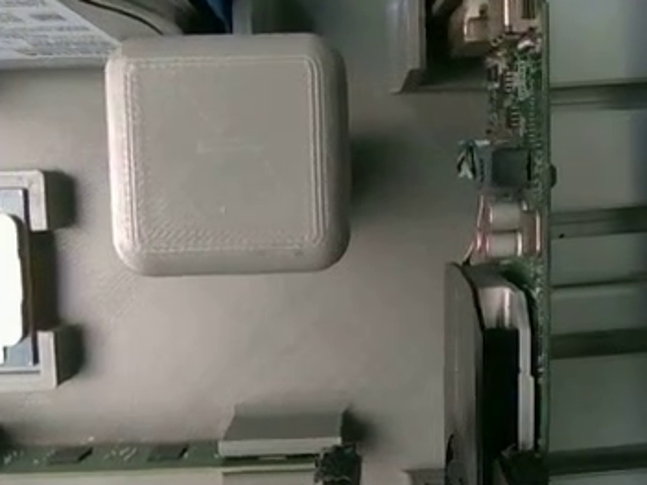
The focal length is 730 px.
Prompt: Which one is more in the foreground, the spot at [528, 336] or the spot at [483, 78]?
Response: spot at [528, 336]

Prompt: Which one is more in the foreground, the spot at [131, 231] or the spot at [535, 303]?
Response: spot at [131, 231]

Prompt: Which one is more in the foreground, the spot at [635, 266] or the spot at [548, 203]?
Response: spot at [548, 203]

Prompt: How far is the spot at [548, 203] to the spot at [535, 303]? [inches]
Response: 0.8

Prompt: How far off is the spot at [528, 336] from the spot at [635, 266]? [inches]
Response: 4.0

